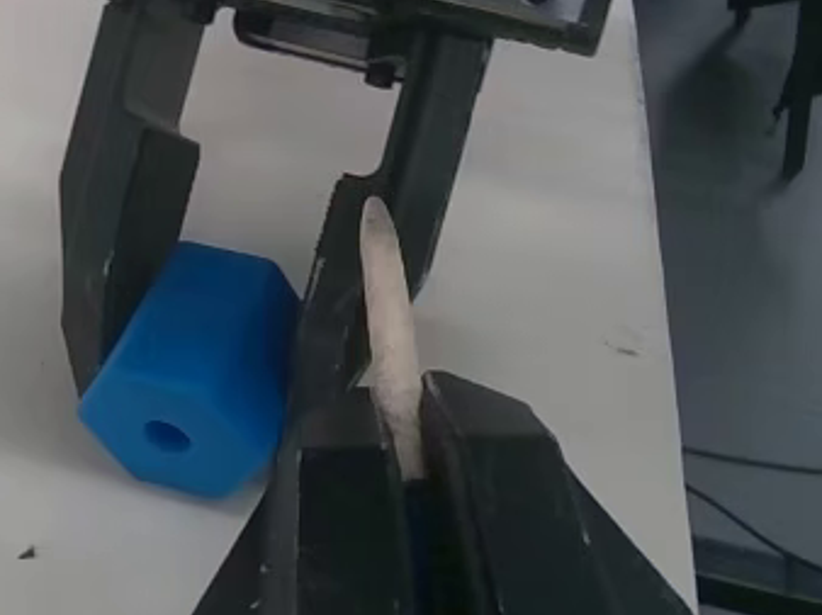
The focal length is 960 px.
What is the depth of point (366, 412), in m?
0.082
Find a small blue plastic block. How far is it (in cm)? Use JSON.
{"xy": [183, 399], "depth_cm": 15.2}
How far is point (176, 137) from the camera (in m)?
0.161
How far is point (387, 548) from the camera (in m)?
0.066
